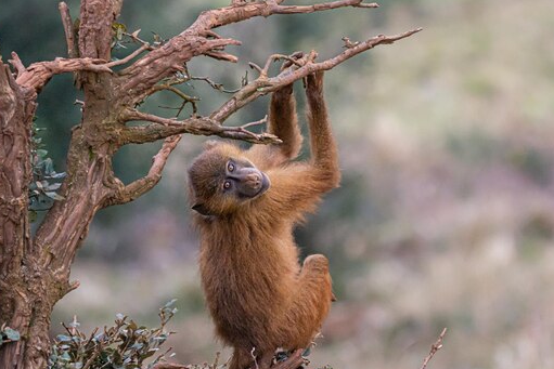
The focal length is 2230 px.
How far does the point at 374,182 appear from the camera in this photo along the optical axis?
44.4 metres

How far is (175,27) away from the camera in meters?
29.0

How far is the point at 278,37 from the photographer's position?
35893 millimetres

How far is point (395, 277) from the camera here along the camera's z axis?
38671 millimetres

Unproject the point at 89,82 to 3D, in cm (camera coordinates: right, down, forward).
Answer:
(-69, -38, 822)

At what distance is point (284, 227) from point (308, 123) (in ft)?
2.11

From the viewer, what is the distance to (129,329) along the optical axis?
29.5ft

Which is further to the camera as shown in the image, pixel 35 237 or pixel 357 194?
pixel 357 194

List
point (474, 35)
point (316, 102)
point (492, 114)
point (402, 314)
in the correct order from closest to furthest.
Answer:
point (316, 102), point (402, 314), point (492, 114), point (474, 35)

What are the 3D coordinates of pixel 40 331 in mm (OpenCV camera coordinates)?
(-849, 530, 8001)

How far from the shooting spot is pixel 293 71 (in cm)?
934

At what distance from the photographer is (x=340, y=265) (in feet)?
120

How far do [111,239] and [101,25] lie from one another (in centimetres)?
3407

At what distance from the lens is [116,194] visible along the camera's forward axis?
8.30 metres

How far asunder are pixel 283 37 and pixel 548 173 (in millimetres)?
9879

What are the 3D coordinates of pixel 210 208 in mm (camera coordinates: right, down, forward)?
(-343, 124, 11547)

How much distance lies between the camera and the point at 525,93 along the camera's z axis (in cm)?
5131

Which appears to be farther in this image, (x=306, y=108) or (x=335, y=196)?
(x=335, y=196)

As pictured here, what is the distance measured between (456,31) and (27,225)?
5236 cm

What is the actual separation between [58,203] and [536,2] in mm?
52670

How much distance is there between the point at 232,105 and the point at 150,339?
1159 mm

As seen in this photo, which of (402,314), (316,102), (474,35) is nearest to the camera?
(316,102)
